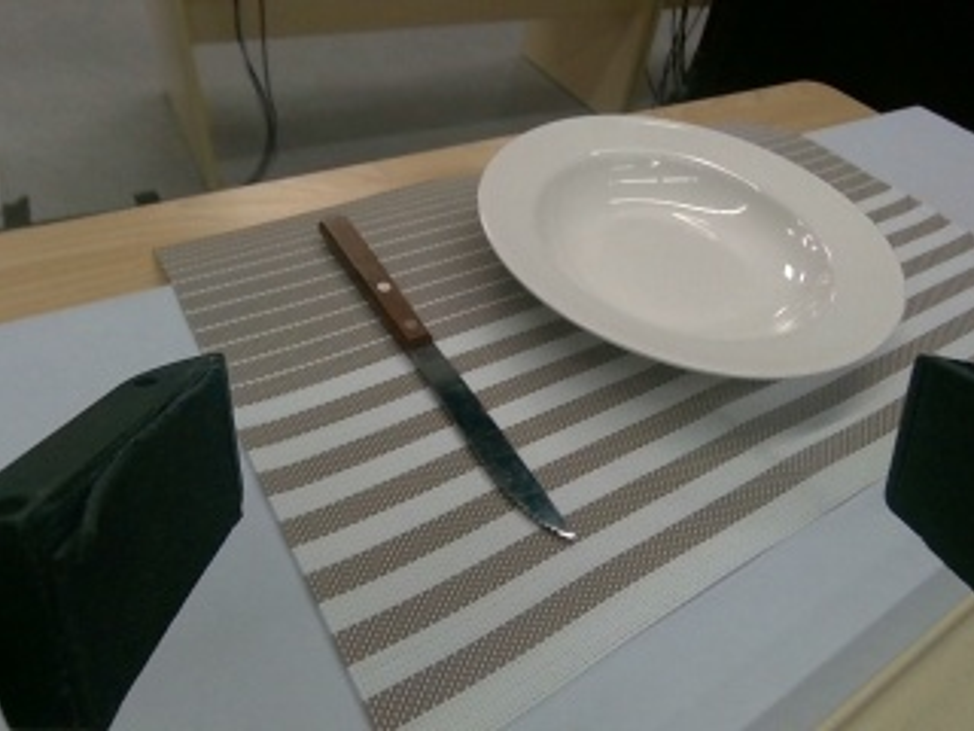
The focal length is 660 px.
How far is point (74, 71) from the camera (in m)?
1.814
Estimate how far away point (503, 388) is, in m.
0.288
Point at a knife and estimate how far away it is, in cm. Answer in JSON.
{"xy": [485, 440], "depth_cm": 26.4}
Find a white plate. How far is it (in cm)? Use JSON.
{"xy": [674, 236], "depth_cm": 37.2}
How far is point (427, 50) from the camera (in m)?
2.243
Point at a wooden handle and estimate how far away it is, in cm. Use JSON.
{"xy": [342, 236], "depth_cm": 33.4}
